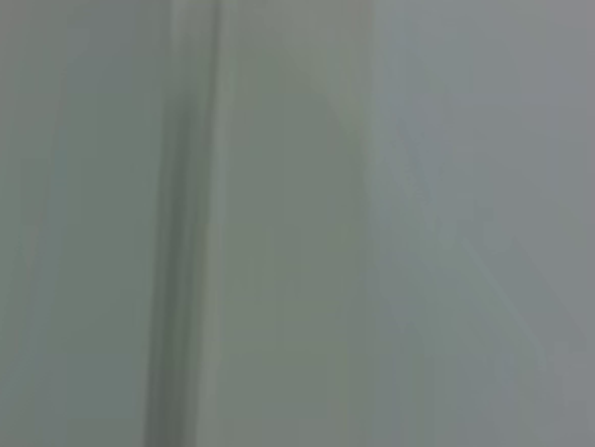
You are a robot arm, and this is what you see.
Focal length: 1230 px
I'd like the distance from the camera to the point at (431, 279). 90.1 centimetres.
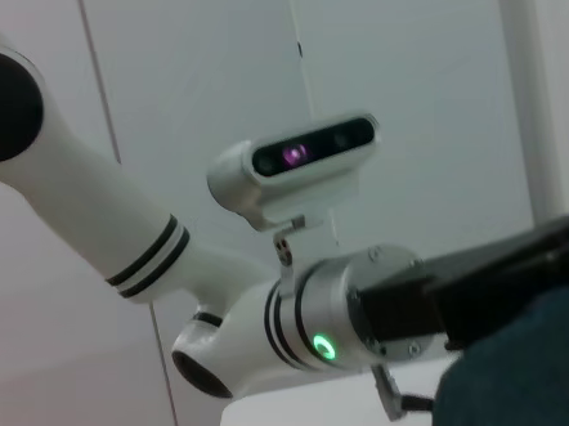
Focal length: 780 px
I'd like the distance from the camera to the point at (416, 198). 136.0 centimetres.
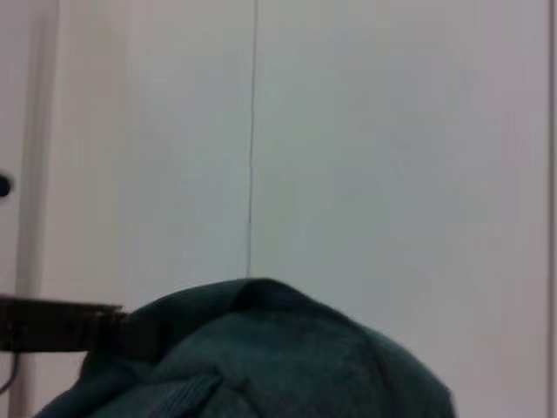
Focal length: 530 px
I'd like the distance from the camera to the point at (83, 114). 110.5 centimetres.
